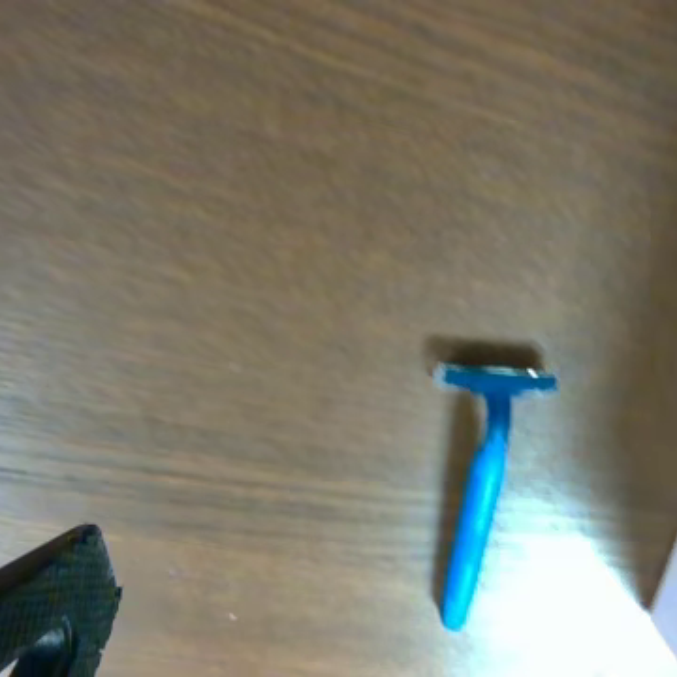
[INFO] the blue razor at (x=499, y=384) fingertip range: 12 centimeters
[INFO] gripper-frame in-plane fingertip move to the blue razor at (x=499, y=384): right 3 centimeters, down 4 centimeters
